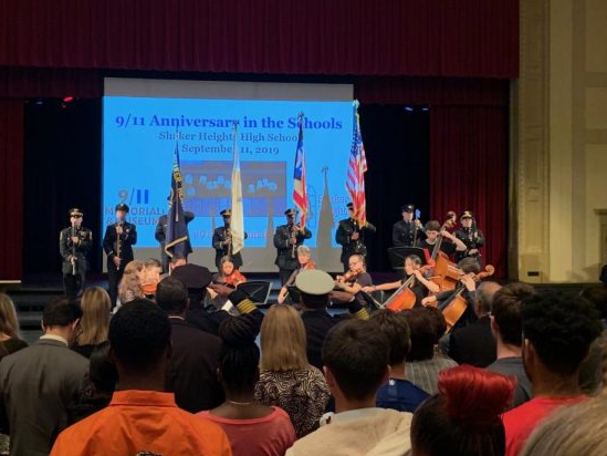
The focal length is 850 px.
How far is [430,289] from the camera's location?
8141 millimetres

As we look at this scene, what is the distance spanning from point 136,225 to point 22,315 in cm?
217

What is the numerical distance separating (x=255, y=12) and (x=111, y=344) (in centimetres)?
1089

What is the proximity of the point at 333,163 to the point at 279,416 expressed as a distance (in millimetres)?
10493

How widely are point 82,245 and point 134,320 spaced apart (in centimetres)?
855

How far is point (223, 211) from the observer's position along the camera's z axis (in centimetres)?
1126

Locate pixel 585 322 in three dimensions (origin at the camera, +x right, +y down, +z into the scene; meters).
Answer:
(0.77, 0.26, 2.37)

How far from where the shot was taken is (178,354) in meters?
3.43

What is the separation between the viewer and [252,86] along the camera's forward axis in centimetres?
1301

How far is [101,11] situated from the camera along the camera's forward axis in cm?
1210

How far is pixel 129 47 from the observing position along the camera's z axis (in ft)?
40.3

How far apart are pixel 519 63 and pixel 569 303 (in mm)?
11439

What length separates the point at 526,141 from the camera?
43.6 ft

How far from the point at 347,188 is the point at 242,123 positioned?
2.02 meters

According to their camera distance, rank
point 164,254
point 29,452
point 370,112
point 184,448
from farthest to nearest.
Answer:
point 370,112 → point 164,254 → point 29,452 → point 184,448

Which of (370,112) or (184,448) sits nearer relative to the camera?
(184,448)

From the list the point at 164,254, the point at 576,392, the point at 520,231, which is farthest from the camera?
the point at 520,231

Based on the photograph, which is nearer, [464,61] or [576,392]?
[576,392]

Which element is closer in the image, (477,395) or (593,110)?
(477,395)

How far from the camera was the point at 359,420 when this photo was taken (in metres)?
2.15

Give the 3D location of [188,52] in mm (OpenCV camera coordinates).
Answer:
(-1701, -2592, 12444)

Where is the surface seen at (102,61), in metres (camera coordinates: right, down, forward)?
(-2.93, -2.42, 12.17)

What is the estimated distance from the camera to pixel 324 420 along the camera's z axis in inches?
103
